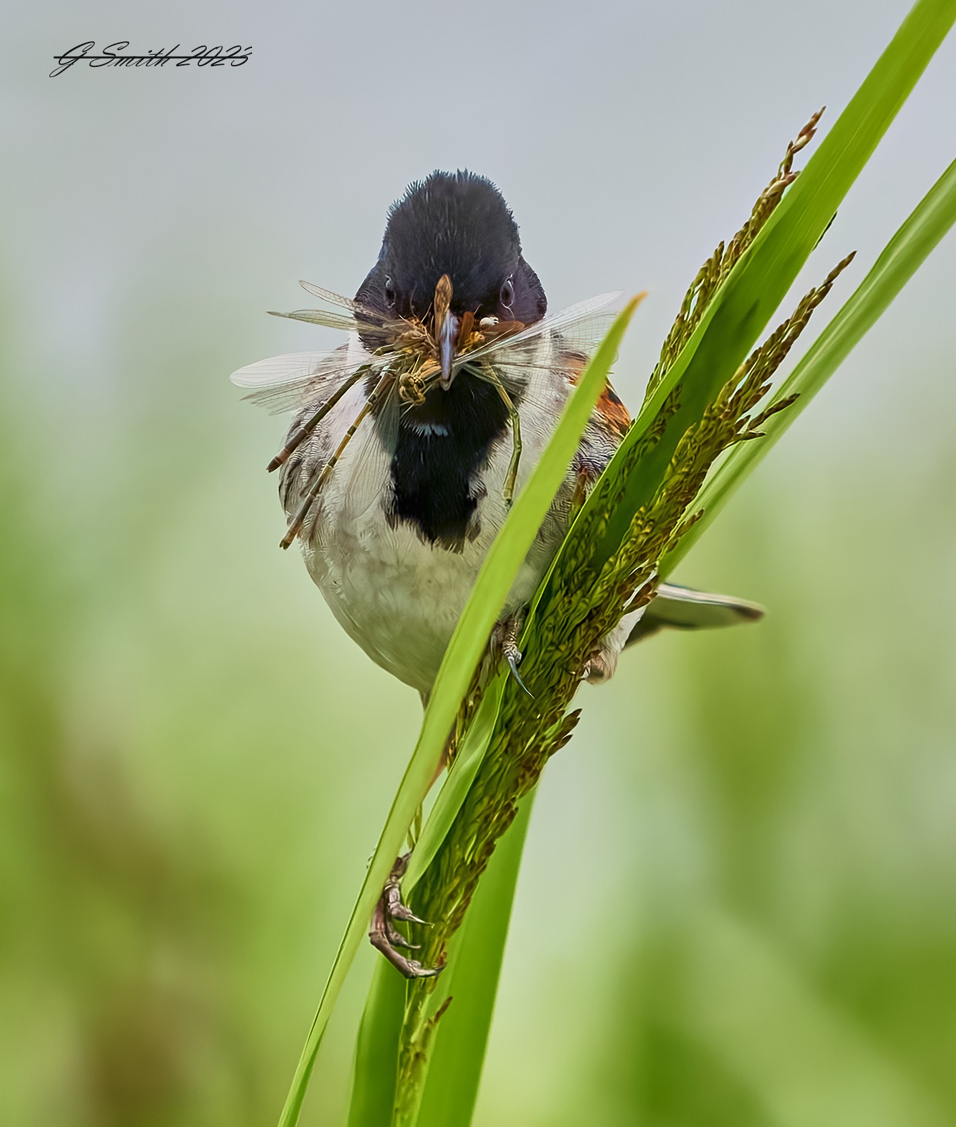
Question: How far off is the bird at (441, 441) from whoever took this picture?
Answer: Around 8.4 inches.

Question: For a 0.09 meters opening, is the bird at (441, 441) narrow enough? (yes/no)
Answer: Yes.

